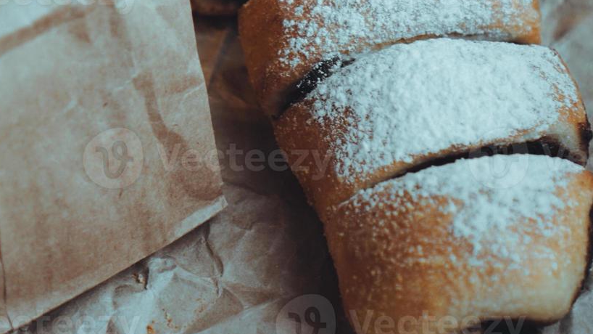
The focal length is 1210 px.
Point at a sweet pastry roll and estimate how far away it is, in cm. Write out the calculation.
Pixel: (428, 115)
Edge pixels: (277, 140), (575, 87)
Size in the image = √((575 - 277)² + (140 - 87)²) = 303 px
Real size ≈ 7.0 cm
Distance = focal length × real size / size in the image = 1210 × 7.0 / 303 = 28.0 cm
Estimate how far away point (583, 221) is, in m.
0.267
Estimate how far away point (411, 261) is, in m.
0.259
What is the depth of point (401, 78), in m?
0.281
